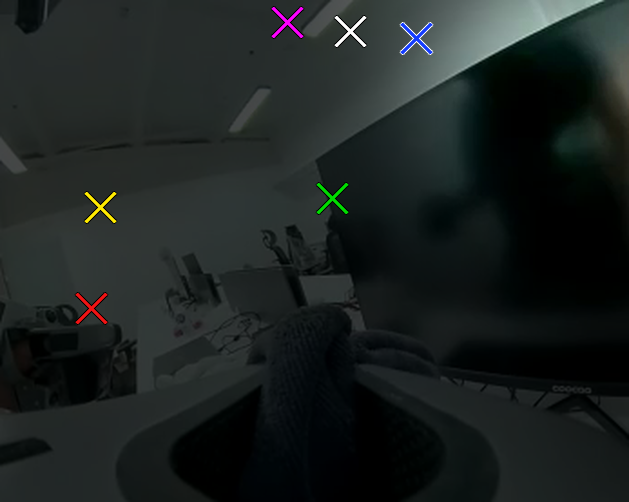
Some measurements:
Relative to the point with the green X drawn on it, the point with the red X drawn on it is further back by 9 ft.
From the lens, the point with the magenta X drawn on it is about 8 ft away.
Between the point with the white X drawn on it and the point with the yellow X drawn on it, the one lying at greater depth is the point with the yellow X drawn on it.
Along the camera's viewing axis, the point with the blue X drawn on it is 8 ft out.
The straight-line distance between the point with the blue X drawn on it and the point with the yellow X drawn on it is 16 ft.
